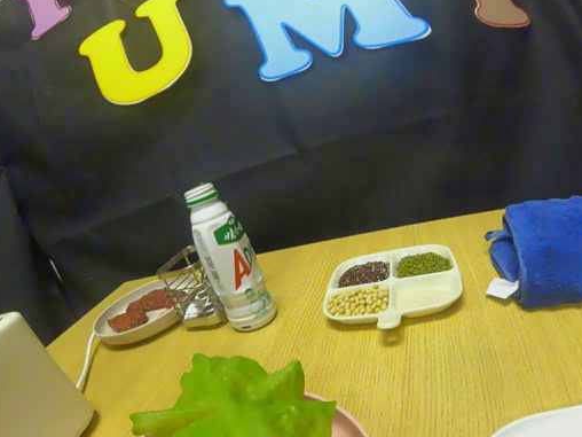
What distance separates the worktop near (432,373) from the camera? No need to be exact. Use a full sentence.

The estimated depth of the worktop near (432,373) from the camera is 29 centimeters.

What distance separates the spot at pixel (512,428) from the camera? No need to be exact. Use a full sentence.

The estimated depth of the spot at pixel (512,428) from the camera is 18 centimeters.

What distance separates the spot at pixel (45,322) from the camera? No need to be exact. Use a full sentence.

The estimated depth of the spot at pixel (45,322) from the camera is 91 centimeters.

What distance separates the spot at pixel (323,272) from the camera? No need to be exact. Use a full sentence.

The estimated depth of the spot at pixel (323,272) from the camera is 57 centimeters.

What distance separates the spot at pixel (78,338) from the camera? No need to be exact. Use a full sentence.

The estimated depth of the spot at pixel (78,338) from the camera is 59 centimeters.

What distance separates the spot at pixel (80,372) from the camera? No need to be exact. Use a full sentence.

The estimated depth of the spot at pixel (80,372) from the camera is 45 centimeters.

